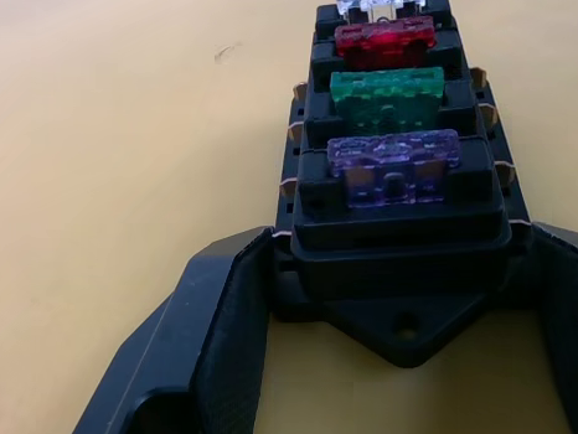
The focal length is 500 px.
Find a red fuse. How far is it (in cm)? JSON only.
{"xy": [382, 45], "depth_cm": 11.7}
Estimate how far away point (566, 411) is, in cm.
8.4
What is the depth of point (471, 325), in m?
0.096
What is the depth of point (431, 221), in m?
0.083
